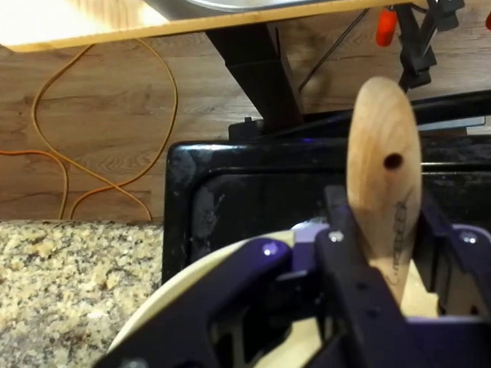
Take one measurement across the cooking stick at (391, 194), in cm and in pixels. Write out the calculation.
Physical size ≈ 2.3 cm
Edges: (347, 194), (421, 194)
Size in pixels = 421 − 347 = 74 px
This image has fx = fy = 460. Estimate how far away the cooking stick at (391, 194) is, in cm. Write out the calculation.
Depth = focal length × physical size ÷ size in pixels = 460 × 2.3 ÷ 74 = 14.3 cm
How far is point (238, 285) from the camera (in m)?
0.105
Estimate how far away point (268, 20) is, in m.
0.410
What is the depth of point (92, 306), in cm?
40.6
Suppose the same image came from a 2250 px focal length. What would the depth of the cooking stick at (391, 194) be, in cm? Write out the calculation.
Depth = focal length × physical size ÷ size in pixels = 2250 × 2.3 ÷ 74 = 69.9 cm
